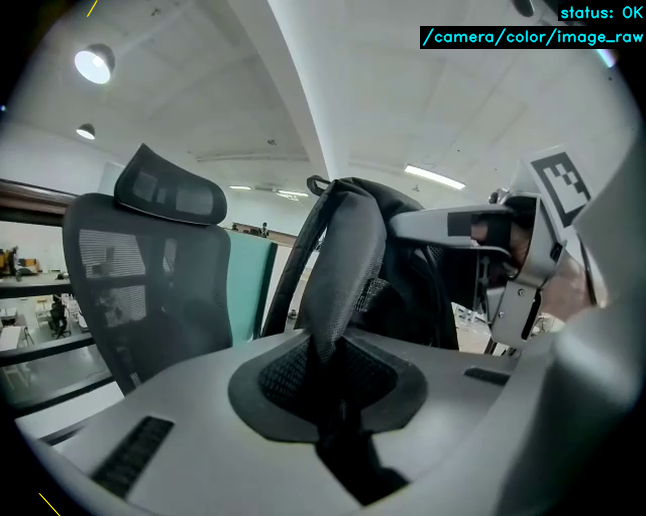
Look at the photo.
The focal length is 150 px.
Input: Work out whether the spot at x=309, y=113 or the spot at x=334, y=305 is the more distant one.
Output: That's the spot at x=309, y=113.
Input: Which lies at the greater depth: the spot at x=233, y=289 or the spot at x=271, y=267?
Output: The spot at x=271, y=267 is further away.
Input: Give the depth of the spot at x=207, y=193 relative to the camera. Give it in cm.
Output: The spot at x=207, y=193 sits about 40.5 cm away.
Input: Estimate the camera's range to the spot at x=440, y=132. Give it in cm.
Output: 147.7 cm.
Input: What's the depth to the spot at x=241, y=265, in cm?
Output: That's 79.4 cm.
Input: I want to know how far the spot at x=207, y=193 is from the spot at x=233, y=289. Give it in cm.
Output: Estimated: 53.6 cm.
